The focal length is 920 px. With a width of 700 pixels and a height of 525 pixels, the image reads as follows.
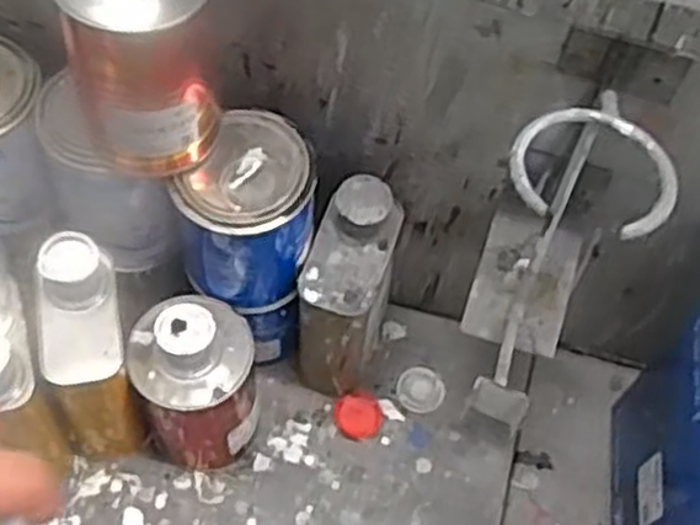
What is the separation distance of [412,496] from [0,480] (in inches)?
23.01

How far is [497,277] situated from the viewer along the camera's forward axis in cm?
71.8

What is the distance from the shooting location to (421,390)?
876 millimetres

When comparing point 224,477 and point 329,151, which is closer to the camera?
point 329,151

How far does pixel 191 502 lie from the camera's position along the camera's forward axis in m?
0.812

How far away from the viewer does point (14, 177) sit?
0.718m

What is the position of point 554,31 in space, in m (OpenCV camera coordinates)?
(0.129, -0.146, 0.594)

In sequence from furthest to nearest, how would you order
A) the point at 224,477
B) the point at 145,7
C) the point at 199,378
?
the point at 224,477 → the point at 199,378 → the point at 145,7

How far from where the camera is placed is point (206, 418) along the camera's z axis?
2.612 ft

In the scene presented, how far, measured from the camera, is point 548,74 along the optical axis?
63.5 centimetres

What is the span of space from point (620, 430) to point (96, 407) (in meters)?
0.477

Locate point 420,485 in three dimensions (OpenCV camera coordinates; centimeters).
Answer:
(6.4, 20.3, 83.5)

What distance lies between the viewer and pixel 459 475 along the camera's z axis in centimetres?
84.2

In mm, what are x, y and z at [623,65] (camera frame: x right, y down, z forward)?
(175, -126, 600)

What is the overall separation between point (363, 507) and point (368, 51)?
1.319 feet

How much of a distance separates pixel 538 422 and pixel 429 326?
0.139m

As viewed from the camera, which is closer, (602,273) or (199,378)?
(199,378)

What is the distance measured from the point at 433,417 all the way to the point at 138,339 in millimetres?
297

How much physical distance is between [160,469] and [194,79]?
37.6cm

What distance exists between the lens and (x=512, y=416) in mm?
606

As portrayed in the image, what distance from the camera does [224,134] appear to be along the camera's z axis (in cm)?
68.8

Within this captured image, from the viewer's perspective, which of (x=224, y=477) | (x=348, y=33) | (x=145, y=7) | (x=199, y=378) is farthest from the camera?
(x=224, y=477)

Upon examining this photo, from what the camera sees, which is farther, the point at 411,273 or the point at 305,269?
the point at 411,273
